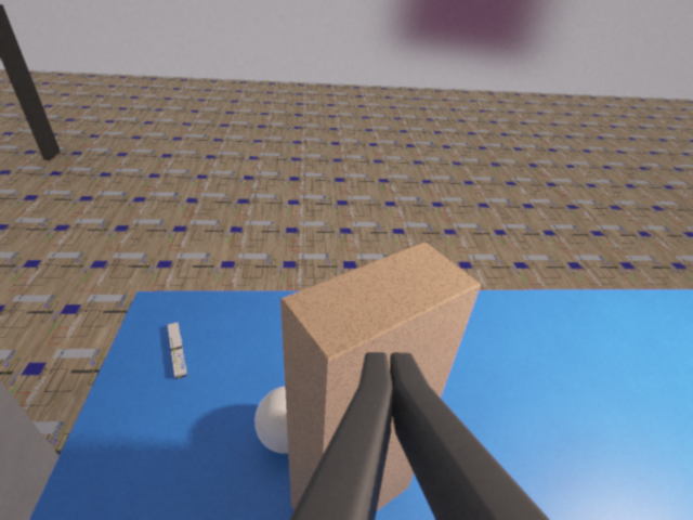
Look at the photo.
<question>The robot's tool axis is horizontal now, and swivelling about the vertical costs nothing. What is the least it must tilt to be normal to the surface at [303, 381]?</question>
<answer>about 0°</answer>
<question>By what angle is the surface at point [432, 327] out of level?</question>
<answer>about 90°</answer>
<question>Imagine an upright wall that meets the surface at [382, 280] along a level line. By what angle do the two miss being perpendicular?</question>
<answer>about 0°</answer>
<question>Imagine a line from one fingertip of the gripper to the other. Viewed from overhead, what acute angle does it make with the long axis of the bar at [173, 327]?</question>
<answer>about 65°</answer>
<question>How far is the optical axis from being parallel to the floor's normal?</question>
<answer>about 51°</answer>
